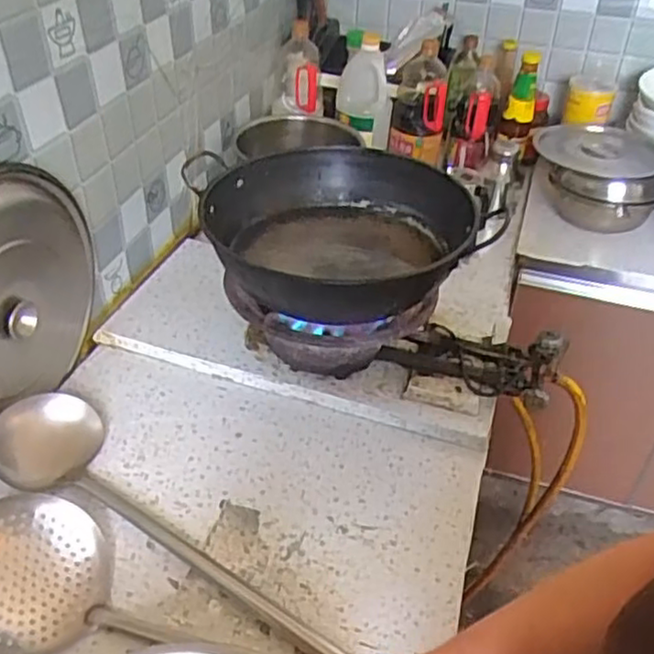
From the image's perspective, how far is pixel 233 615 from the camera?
2.342ft

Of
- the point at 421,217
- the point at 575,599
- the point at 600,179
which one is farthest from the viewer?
the point at 600,179

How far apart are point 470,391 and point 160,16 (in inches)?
28.68

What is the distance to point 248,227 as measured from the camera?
3.205ft

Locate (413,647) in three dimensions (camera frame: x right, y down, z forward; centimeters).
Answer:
(9.0, 33.4, 70.3)

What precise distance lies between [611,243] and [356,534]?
0.78 m

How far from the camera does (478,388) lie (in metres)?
0.95

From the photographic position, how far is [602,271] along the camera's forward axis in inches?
48.90

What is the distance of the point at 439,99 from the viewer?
1.41 m

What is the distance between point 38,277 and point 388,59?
0.96m

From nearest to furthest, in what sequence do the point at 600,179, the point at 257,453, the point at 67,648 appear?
the point at 67,648 < the point at 257,453 < the point at 600,179

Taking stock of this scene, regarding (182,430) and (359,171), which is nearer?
(182,430)

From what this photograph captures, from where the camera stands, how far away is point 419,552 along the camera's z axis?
0.79 metres

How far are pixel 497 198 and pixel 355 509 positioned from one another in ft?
2.41

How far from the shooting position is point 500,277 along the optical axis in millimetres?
1251

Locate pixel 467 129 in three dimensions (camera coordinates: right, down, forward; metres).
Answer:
(0.288, -0.403, 1.420)

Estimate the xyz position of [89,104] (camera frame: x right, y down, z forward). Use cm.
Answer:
(-32.2, -30.0, 93.8)

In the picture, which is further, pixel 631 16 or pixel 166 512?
pixel 631 16

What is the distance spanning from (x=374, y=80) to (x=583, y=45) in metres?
0.43

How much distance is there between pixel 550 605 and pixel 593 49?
1.24 m

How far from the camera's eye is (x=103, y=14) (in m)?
0.92

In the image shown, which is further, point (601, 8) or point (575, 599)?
point (601, 8)

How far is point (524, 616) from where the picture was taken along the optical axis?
0.43 meters
